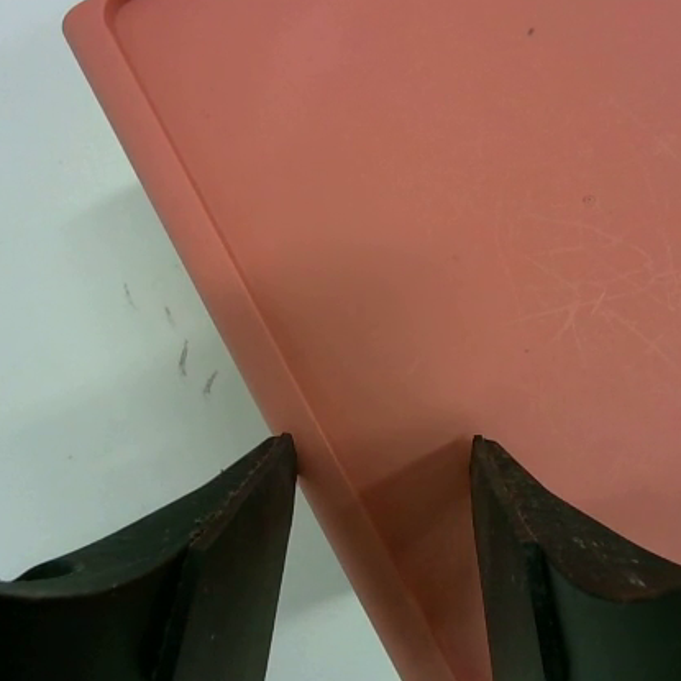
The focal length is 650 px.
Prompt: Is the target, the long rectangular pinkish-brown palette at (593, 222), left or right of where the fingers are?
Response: right

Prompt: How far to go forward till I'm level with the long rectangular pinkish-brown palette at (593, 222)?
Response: 3.9 centimeters

